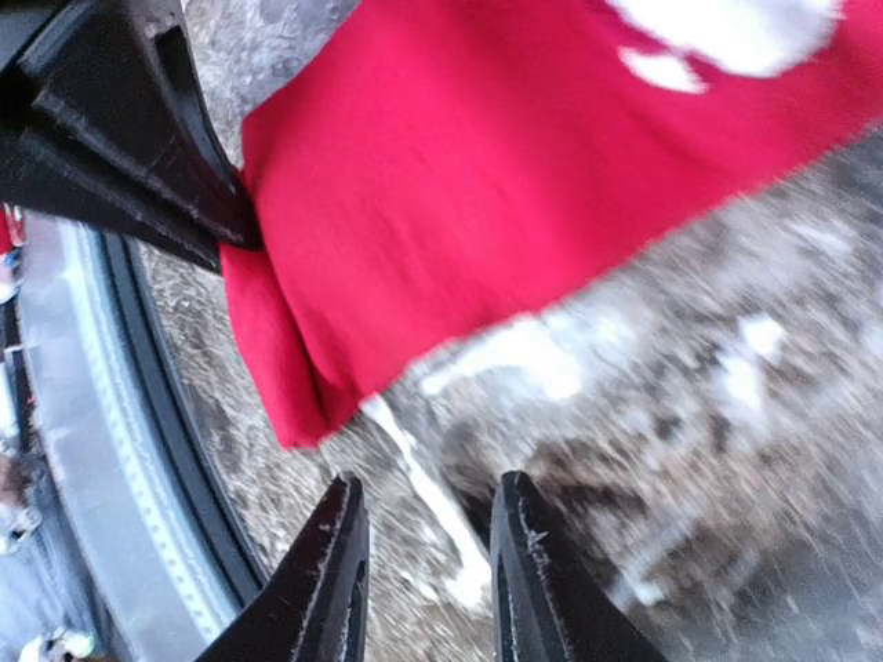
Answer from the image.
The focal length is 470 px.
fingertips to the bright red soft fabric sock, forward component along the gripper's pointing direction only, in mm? Approximately 38 millimeters.
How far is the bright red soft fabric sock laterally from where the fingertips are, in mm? 6 millimeters to the right, roughly.
